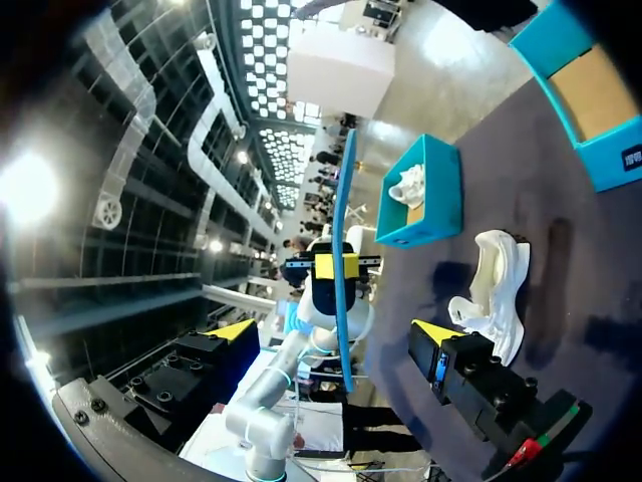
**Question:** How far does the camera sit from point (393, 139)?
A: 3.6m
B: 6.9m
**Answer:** A

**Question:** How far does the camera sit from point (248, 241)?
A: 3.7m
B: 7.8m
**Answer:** B

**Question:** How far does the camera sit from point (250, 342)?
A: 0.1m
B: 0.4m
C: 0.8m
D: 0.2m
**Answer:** A

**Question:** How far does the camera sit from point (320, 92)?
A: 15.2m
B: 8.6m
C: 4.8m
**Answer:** C

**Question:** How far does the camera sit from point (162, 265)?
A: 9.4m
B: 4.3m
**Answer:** B

